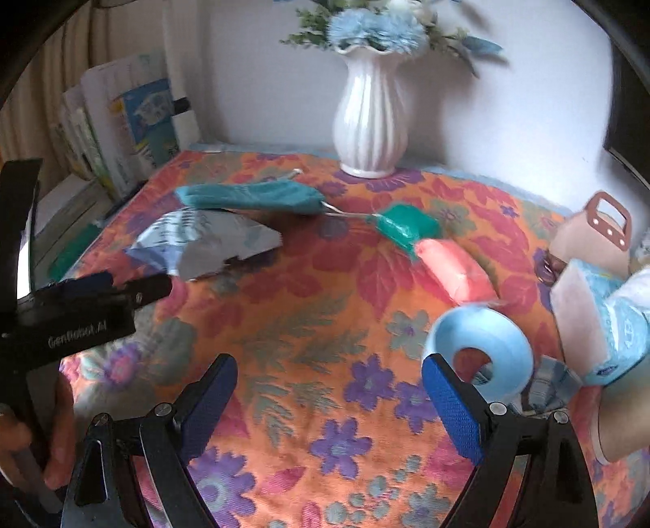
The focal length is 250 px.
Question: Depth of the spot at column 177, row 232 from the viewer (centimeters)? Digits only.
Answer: 15.0

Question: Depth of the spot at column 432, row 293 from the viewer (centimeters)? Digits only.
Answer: 17.3

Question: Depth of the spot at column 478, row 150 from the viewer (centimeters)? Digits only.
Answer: 31.5

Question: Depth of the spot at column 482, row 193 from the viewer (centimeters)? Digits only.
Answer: 27.6

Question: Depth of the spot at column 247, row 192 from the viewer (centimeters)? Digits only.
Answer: 21.1

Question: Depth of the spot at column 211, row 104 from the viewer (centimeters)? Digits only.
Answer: 37.7

